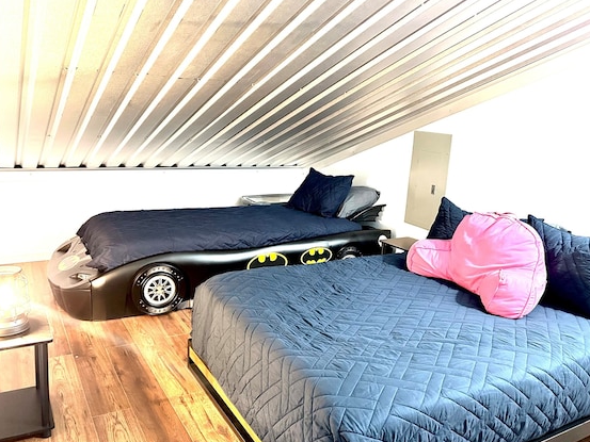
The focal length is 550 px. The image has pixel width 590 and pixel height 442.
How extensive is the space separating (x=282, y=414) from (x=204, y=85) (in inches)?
76.8

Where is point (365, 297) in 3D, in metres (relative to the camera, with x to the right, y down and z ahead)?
(0.35, 0.38, 2.73)

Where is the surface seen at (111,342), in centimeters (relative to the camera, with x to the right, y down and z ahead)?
(-105, 70, 320)

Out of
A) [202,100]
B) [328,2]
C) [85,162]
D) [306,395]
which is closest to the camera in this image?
[306,395]

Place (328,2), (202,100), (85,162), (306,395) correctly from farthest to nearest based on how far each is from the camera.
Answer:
(85,162) → (202,100) → (328,2) → (306,395)

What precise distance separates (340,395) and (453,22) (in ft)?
5.99

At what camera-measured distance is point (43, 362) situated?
228cm

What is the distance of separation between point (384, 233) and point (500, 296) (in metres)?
1.89

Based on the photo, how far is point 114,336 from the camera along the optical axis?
3287 mm

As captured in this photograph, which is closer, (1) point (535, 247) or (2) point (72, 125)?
(1) point (535, 247)

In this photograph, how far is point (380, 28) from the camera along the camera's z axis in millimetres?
2595

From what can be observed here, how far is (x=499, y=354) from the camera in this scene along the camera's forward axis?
7.06ft

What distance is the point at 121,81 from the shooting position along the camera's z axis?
2.97 metres

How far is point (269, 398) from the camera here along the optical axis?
2.07 metres

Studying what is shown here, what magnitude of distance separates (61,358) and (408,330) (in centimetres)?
186

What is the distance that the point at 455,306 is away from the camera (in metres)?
2.66

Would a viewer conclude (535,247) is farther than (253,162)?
No

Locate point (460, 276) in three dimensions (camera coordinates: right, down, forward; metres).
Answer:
(0.87, 0.29, 2.88)

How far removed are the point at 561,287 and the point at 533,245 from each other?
0.25 m

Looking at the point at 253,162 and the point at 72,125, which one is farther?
the point at 253,162

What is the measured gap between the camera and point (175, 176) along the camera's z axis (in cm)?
499

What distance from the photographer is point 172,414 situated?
2.52 m

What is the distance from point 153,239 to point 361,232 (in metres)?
1.61
